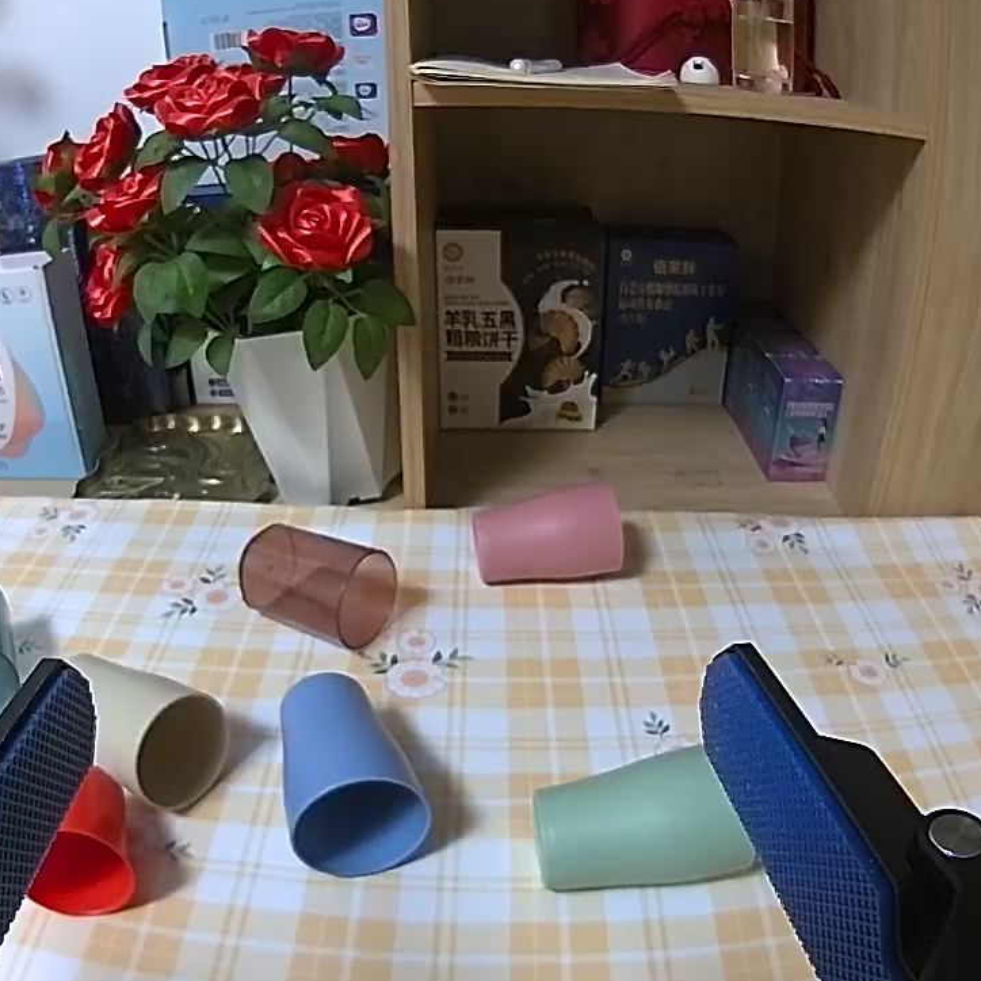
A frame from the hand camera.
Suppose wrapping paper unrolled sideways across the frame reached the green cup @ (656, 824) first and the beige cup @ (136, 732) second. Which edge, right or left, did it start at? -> right
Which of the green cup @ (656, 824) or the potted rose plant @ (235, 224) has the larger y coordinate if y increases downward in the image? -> the green cup
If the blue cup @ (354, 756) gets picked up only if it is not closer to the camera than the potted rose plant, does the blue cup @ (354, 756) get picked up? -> no
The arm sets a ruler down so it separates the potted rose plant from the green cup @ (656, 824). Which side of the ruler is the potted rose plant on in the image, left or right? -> left
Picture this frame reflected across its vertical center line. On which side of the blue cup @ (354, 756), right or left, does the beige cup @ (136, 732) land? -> right
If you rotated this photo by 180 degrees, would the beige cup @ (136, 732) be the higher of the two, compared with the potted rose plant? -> yes
